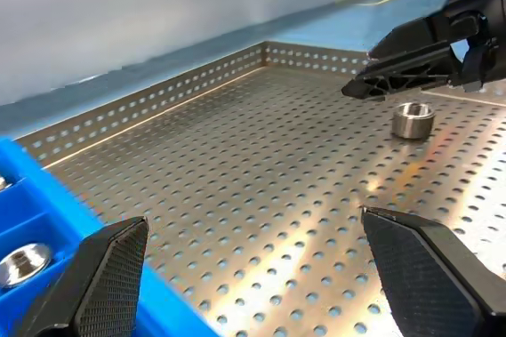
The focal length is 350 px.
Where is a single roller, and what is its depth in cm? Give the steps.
Pixel: (413, 120)
Opposite edges: (410, 140), (415, 103)
Span in pixels = sqrt((415 - 410)^2 + (140 - 103)^2) = 37 px
True span: about 3.8 cm
Depth = focal length * true span / span in pixels = 350 * 3.8 / 37 = 35.9 cm
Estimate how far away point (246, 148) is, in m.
0.37
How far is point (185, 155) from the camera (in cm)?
36.6
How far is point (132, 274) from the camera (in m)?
0.09
